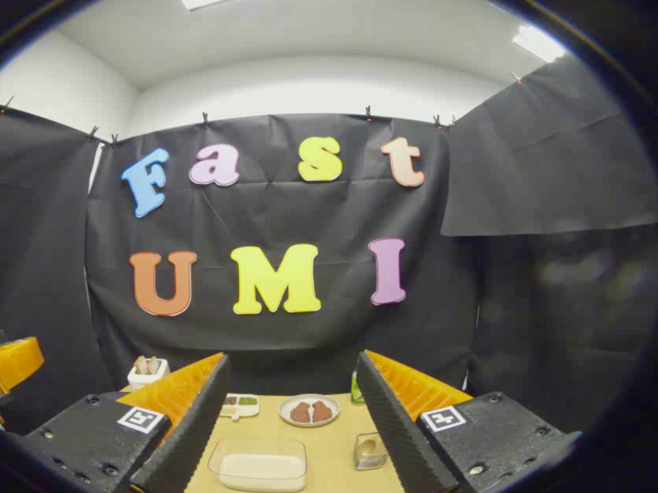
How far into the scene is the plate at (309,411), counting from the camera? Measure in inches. 26.4
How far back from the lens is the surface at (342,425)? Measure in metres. 0.600
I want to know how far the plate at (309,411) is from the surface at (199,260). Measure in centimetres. 78.1
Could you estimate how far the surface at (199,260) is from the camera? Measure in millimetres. 916
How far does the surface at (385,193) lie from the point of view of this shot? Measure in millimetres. 1129
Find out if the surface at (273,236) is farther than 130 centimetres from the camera Nope
